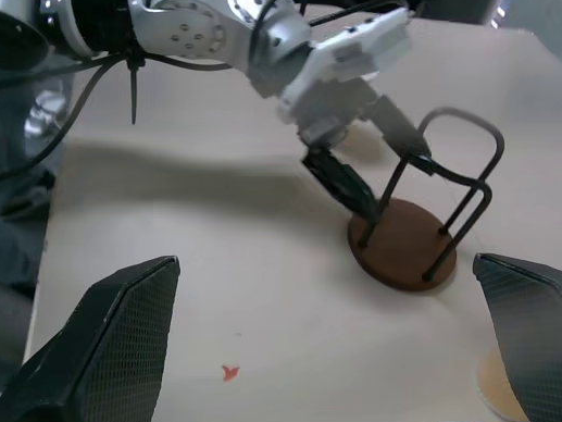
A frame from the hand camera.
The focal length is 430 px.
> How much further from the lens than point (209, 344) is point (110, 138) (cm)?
11.5
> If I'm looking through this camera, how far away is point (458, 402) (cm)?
30.8
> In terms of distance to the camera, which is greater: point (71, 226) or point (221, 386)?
point (71, 226)
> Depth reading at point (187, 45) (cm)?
31.3
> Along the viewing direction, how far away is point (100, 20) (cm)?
30.1
